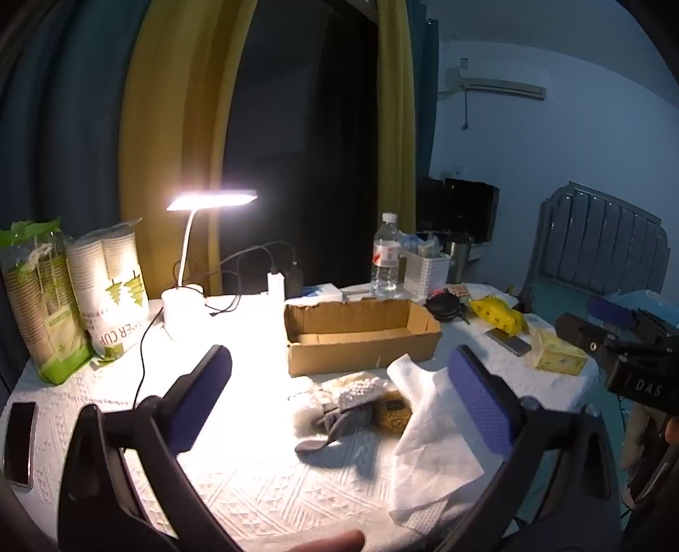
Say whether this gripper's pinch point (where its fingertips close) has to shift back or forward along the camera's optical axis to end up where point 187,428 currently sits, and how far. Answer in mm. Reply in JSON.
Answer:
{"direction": "back", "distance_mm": 66}

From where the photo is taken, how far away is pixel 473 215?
177.1 cm

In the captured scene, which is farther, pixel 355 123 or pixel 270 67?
pixel 355 123

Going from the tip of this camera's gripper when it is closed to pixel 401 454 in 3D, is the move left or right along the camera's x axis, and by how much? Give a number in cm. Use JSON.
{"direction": "right", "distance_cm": 7.6}

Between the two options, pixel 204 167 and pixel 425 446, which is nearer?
pixel 425 446

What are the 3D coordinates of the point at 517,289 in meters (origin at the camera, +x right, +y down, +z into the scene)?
(1.620, 0.133, 1.930)

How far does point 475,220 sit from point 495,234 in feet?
1.209

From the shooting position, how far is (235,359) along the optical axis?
40.2 cm

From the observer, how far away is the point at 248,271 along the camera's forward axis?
0.971 meters

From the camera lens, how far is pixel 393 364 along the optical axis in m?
0.336

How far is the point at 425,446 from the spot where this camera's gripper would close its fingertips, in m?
0.219

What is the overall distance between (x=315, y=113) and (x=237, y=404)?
1079 mm

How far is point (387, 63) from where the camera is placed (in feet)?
3.049

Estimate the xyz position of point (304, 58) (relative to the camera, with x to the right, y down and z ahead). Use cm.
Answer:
(-13.9, -92.2, 82.1)

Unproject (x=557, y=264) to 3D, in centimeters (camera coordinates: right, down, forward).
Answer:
(184.4, -8.1, 159.2)

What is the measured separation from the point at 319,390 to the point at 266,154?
0.842 meters

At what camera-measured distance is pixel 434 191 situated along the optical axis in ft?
5.853

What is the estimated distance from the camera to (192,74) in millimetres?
430

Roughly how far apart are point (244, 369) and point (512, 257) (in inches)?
89.95

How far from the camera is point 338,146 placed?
1085 mm

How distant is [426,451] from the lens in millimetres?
234

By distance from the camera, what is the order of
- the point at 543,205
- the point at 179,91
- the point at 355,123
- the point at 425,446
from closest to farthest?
the point at 425,446
the point at 179,91
the point at 355,123
the point at 543,205

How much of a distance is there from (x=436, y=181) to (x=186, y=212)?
1.729 meters

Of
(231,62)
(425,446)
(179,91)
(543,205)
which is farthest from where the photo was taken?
(543,205)

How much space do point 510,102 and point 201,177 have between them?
95.45 inches

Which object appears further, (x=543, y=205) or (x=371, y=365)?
(x=543, y=205)

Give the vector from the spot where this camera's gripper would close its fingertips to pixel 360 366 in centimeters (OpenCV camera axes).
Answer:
(3.9, 11.4, 27.2)
